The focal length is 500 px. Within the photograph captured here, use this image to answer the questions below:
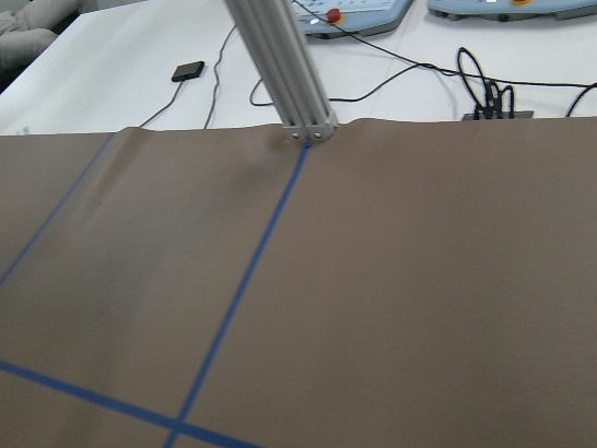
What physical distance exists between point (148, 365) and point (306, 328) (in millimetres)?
179

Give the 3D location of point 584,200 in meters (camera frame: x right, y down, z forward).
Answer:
(0.270, -0.022, 0.471)

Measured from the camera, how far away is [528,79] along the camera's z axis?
734mm

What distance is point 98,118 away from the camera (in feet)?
3.824

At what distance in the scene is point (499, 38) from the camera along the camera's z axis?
32.03 inches

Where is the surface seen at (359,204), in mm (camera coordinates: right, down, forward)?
(69, -22, 568)

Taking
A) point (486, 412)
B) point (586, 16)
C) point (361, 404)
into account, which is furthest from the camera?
point (586, 16)

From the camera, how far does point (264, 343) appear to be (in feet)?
1.656

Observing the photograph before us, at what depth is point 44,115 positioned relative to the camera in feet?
4.227

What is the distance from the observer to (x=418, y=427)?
0.406 metres

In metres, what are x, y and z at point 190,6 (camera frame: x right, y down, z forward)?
(-0.299, -0.607, 1.386)

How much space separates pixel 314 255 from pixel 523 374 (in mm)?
234

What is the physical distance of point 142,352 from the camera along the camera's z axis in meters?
0.554

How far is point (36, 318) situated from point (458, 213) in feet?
1.745

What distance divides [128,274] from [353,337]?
31.4cm

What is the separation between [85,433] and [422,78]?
69.0 cm

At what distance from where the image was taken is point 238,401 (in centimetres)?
47.8

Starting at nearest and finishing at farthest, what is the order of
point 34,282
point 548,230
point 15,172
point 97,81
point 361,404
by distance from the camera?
point 361,404
point 548,230
point 34,282
point 15,172
point 97,81

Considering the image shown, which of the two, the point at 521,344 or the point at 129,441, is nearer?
the point at 521,344

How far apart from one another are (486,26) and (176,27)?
0.827m

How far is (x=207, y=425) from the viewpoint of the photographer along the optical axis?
1.559 ft

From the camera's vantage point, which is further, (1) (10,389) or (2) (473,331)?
(1) (10,389)
